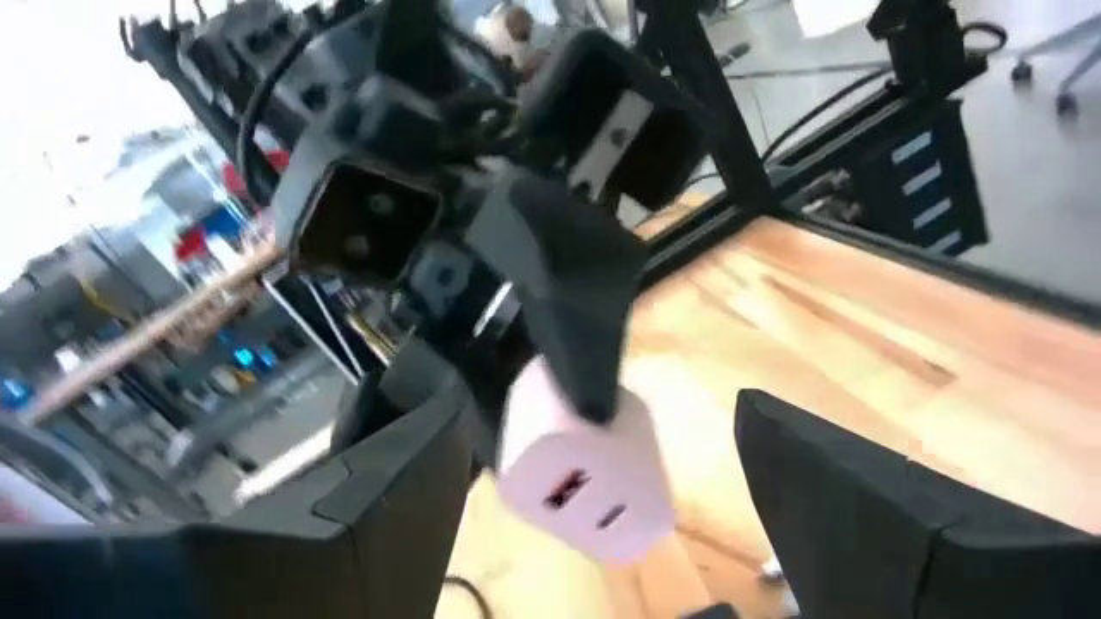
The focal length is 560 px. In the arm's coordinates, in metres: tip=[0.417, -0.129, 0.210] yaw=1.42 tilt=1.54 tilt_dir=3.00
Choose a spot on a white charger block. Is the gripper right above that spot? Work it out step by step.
White charger block: pixel (582, 484)
Spot straight below the gripper: below the picture
Offset right in the picture ≈ -0.016 m
Offset up in the picture ≈ 0.011 m
Picture right, in the arm's axes = (cos(yaw), sin(yaw)) = (cos(1.42), sin(1.42)) = (0.150, 0.989)
Picture up, in the arm's axes = (-sin(yaw), cos(yaw)) = (-0.989, 0.150)
Move = offset right × picture right + offset up × picture up = -0.016 × (0.150, 0.989) + 0.011 × (-0.989, 0.150) = (-0.013, -0.014) m
Target = tip + move = (0.417, -0.129) + (-0.013, -0.014) = (0.404, -0.143) m
Distance to move = √((-0.013)² + (-0.014)²) = 0.019 m
Lined up (within 0.02 m)? 0.019 < 0.02, so yes
